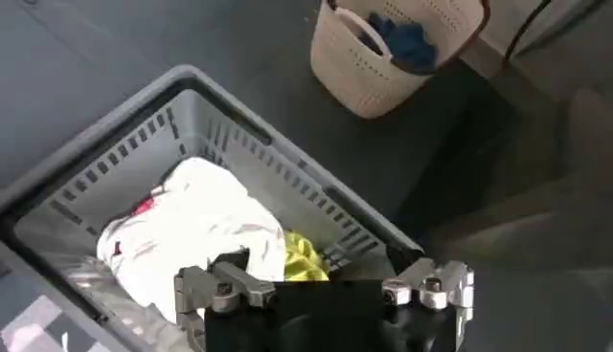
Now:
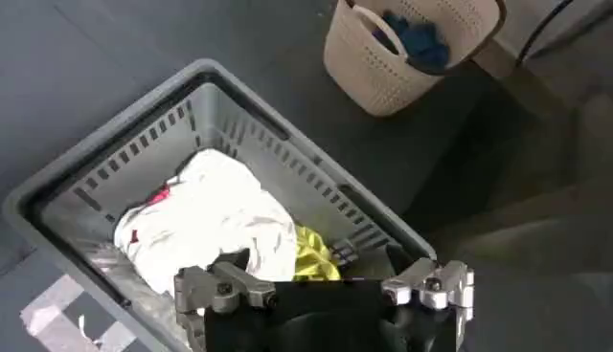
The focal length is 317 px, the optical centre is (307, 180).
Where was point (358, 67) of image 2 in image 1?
[344, 69]
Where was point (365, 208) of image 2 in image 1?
[352, 211]
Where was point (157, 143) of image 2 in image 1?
[138, 152]
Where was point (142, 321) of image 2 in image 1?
[121, 338]
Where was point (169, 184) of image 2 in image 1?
[153, 193]
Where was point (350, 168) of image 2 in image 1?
[337, 171]
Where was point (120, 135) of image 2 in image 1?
[96, 145]
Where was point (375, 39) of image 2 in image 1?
[360, 41]
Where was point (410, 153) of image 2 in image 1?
[400, 154]
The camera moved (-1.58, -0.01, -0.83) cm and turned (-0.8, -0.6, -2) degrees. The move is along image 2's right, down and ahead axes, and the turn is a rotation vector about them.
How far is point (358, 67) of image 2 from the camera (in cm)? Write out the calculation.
In image 1: (344, 69)
Lens distortion: small
Corrected for the turn = (344, 69) rotated by (0.8, 0.6, 2) degrees = (352, 65)
Shift in x = 352 − 358 = -6 px, too small to triangulate
Depth by eye ≈ 67.9 cm
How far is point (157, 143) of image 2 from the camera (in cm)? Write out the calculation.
In image 1: (138, 152)
Lens distortion: small
Corrected for the turn = (138, 152) rotated by (0.8, 0.6, 2) degrees = (143, 142)
Shift in x = 143 − 157 = -14 px
Pixels from centre = 143 − 307 = -164 px
Depth = (focal length × move right − pixels from centre × move ahead) ÷ shift = (317 × (-1.58) − (-164) × (-0.83)) ÷ (-14) = (-500.86 − 136.12) ÷ (-14) = -636.98 ÷ (-14) = 45.5 cm
